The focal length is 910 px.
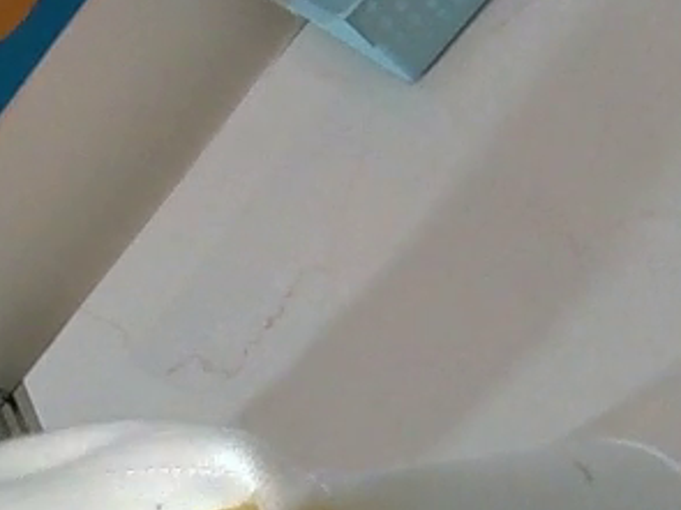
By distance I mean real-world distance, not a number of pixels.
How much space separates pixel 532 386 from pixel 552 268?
0.064 metres

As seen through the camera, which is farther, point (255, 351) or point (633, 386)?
point (255, 351)

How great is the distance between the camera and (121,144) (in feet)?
2.531

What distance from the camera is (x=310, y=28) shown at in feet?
2.366

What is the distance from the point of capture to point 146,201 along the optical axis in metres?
0.808

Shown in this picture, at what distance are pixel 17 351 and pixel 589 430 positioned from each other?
1.822 feet

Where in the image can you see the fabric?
(79,488)

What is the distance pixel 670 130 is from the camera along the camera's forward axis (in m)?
0.472

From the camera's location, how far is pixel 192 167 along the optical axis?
2.408 ft

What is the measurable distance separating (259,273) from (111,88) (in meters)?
0.240

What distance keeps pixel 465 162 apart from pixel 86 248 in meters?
0.391

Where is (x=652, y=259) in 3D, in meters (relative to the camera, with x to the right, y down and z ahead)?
(0.148, 0.002, 0.446)

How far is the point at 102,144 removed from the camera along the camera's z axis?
762 mm

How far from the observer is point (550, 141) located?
0.517 meters

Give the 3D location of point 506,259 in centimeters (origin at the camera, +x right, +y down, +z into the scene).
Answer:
(8.9, 0.2, 49.7)

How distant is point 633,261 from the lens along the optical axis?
0.451m

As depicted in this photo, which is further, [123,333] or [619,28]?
[123,333]

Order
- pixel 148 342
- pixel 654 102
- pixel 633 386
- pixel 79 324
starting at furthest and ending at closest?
pixel 79 324
pixel 148 342
pixel 654 102
pixel 633 386
